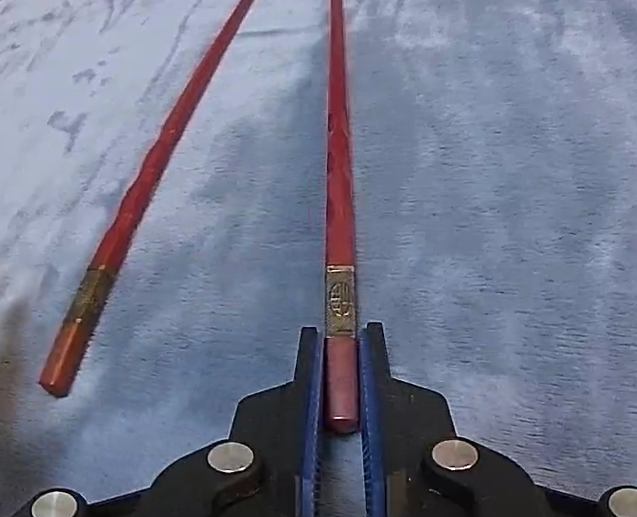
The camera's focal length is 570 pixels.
* **camera distance the point at 436,78 minus the point at 490,487 (metres):** 0.113
* **the point at 37,203 z distance from camera (metres):** 0.193
* **more distant of the point at 555,241 / the point at 244,238:** point at 244,238
* **distance from camera to the point at 58,290 (metres):** 0.164
